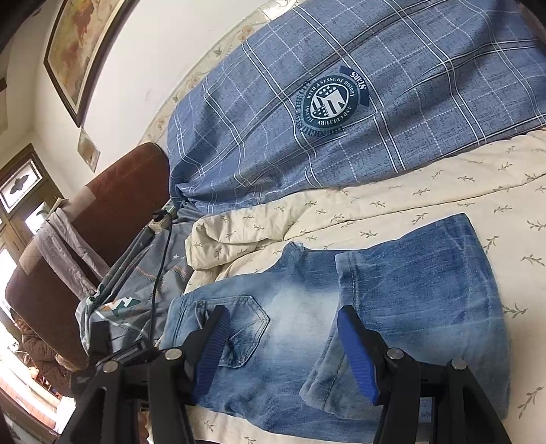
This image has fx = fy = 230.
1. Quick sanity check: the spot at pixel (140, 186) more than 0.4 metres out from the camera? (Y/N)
Y
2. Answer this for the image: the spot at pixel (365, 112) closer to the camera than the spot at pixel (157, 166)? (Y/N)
Y
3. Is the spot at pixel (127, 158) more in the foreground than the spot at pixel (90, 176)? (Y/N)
Y
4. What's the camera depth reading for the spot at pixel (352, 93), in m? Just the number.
0.347
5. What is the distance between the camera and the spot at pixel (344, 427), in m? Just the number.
0.111
